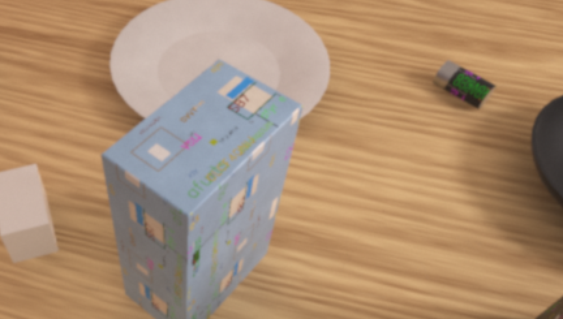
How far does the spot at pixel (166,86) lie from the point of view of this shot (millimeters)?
Around 556 mm.
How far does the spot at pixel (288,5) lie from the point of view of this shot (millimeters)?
Around 669 mm.
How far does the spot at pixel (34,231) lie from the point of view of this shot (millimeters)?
Around 395 mm.
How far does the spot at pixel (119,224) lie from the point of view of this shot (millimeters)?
Around 331 mm.
